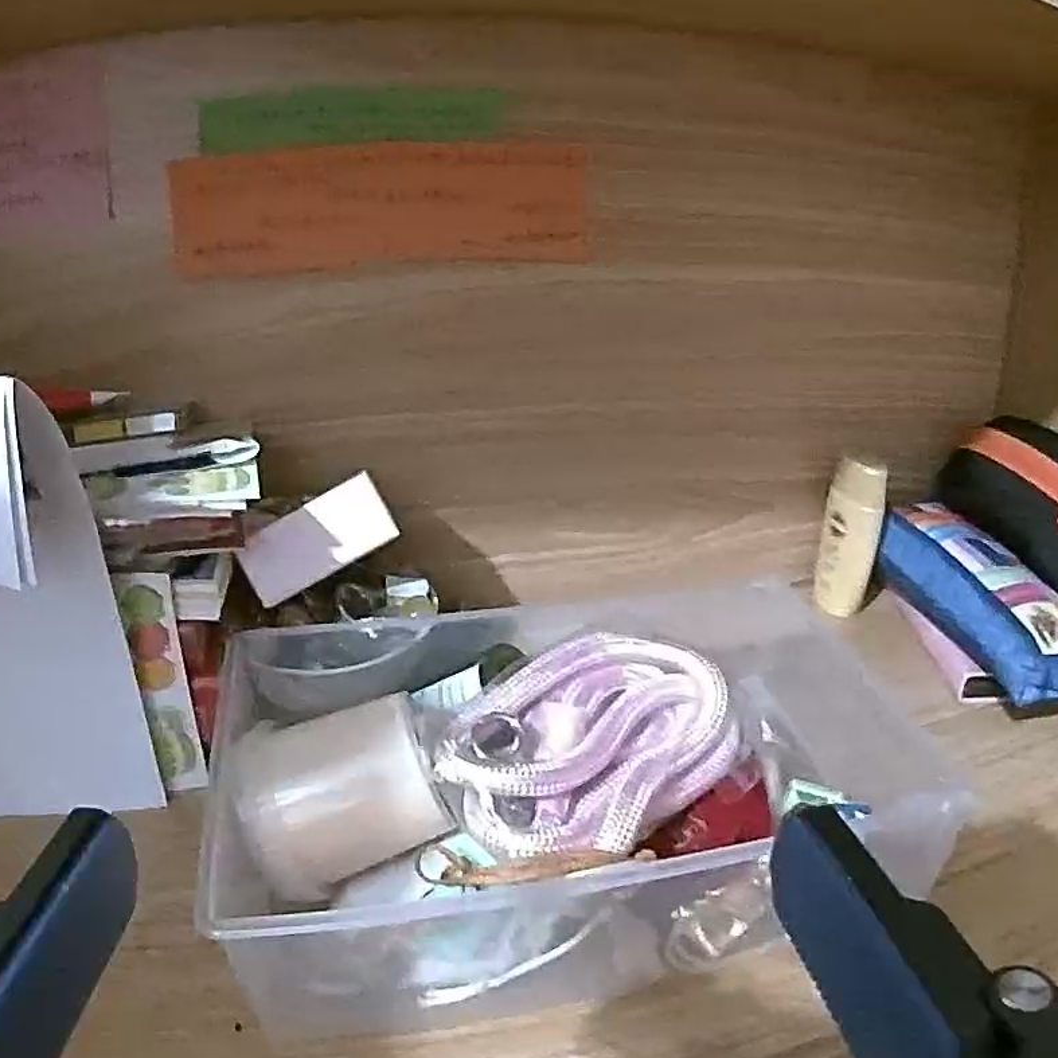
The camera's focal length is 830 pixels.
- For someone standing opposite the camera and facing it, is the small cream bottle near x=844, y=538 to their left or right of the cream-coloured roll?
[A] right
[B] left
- B
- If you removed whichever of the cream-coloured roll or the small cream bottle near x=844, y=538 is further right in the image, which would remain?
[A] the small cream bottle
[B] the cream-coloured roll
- B
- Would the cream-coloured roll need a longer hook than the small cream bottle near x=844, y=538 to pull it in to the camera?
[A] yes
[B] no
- B
